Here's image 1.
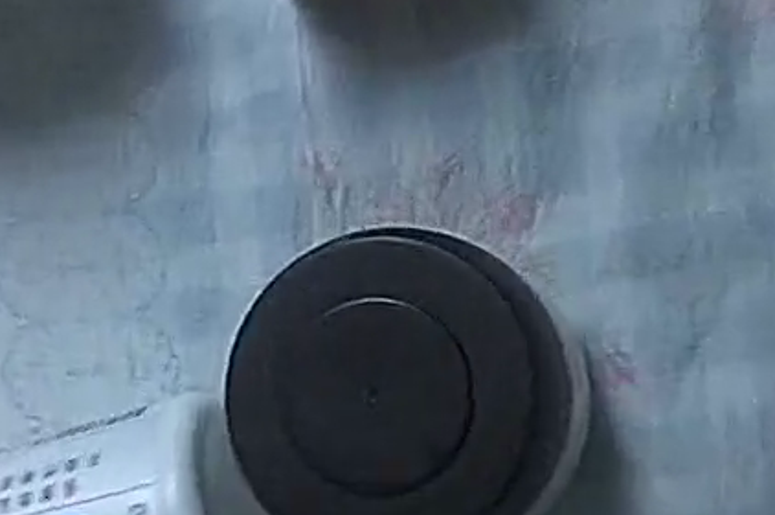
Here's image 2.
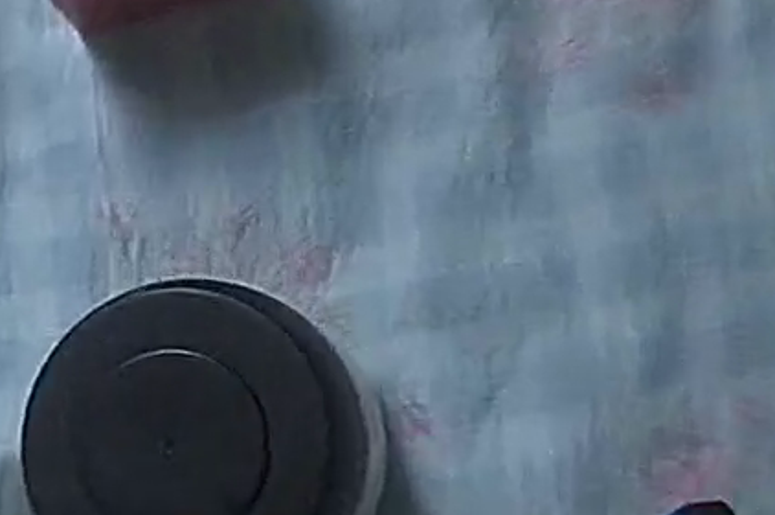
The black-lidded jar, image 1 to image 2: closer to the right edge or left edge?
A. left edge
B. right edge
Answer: A
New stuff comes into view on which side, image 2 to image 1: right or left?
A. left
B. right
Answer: A
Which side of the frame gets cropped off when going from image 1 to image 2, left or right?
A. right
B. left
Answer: B
